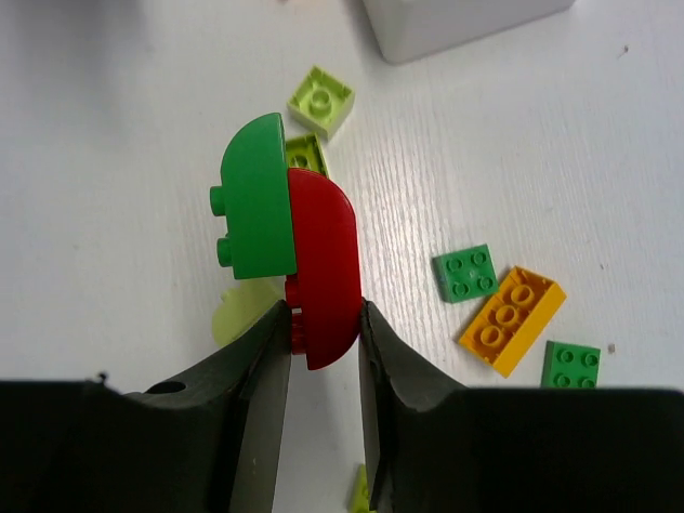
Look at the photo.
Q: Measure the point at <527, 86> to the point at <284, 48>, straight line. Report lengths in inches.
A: 6.7 in
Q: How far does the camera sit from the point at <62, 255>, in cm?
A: 28.6 cm
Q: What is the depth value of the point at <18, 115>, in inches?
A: 11.5 in
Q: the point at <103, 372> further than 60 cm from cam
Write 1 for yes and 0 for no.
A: 0
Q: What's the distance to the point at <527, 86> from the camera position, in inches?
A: 11.5 in
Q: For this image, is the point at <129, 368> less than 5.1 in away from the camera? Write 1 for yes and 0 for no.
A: 0
